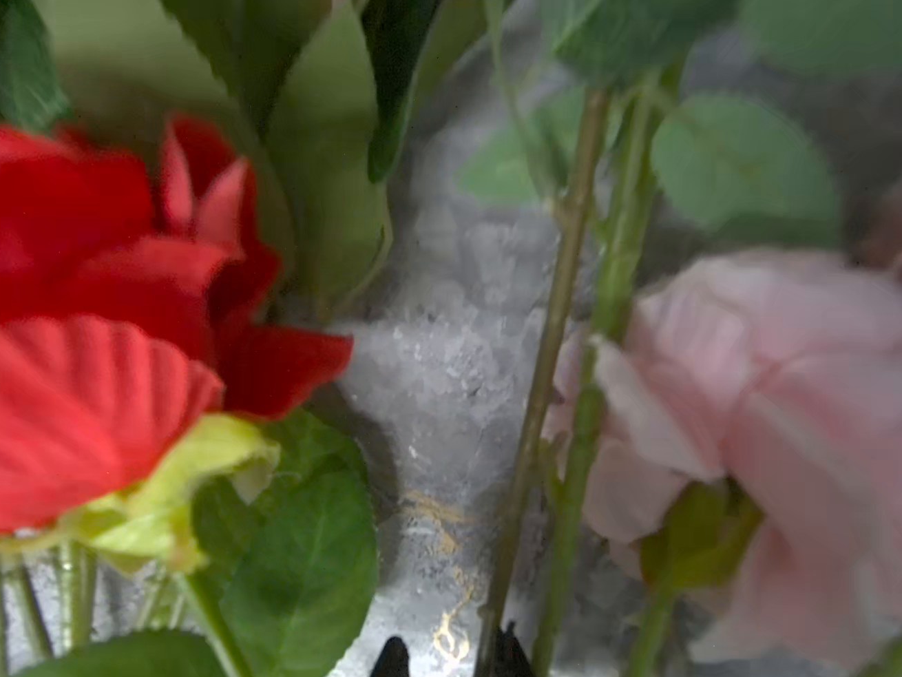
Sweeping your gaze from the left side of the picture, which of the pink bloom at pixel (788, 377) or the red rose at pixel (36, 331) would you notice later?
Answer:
the pink bloom
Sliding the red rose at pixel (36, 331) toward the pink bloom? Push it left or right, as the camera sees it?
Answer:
right
